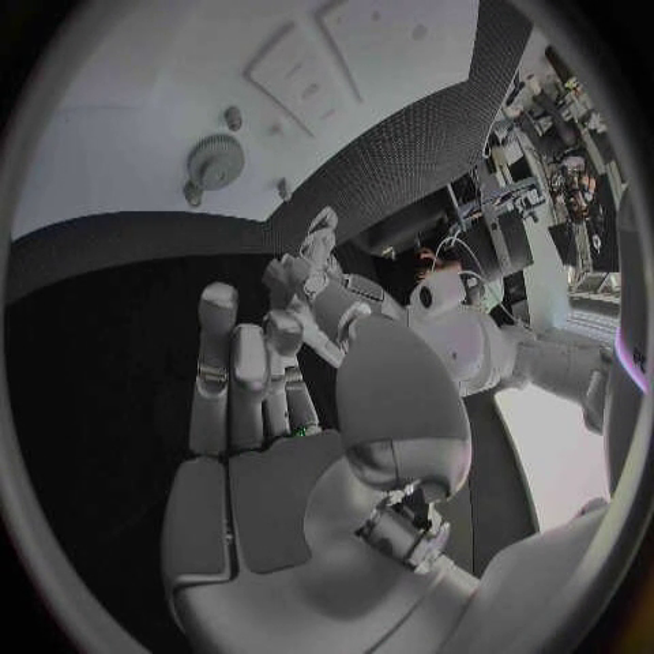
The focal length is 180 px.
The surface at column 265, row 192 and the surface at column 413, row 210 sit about 128 cm from each other.
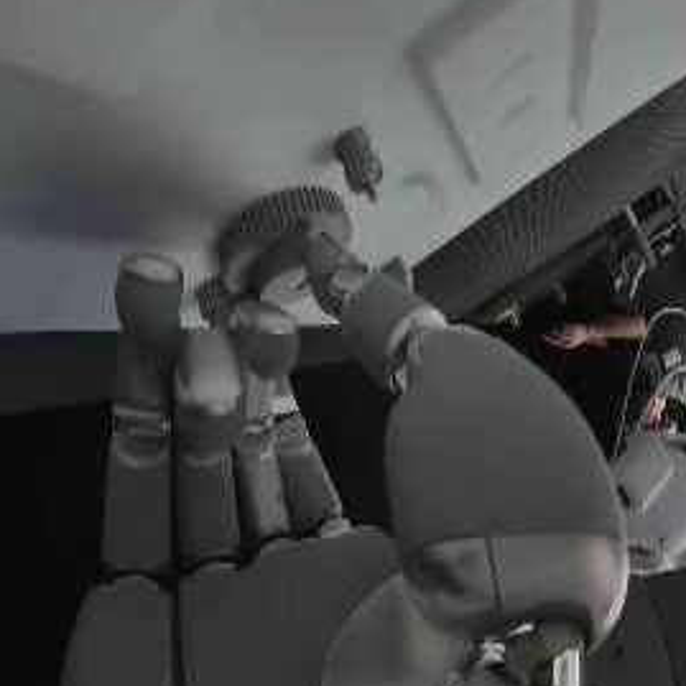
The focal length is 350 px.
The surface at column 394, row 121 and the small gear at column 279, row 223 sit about 5 cm from each other.
